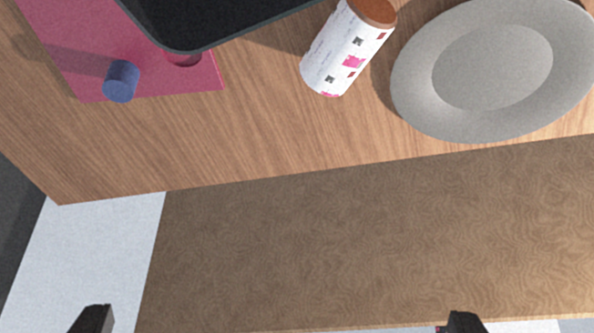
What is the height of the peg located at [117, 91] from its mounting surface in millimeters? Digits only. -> 39
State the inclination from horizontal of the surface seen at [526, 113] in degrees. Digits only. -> 15
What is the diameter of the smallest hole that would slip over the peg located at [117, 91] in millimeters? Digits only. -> 41
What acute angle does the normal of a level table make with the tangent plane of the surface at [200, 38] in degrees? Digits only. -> 0
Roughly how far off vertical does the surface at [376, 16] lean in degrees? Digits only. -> 1
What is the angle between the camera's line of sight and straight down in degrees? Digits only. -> 52
